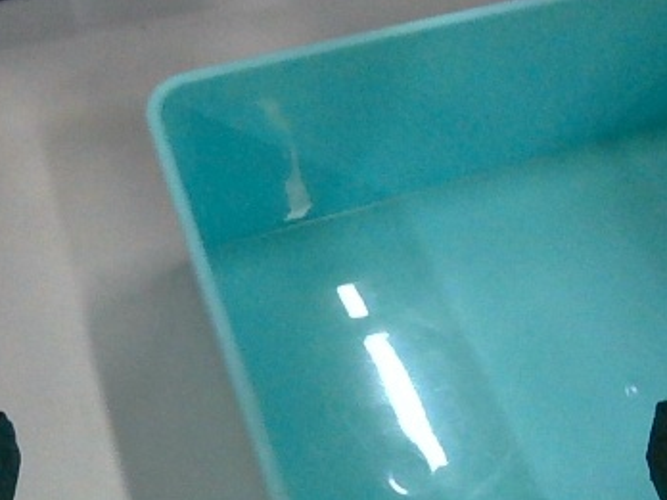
To bring the tool in line with the turquoise tub at (489, 416), nudge it right.
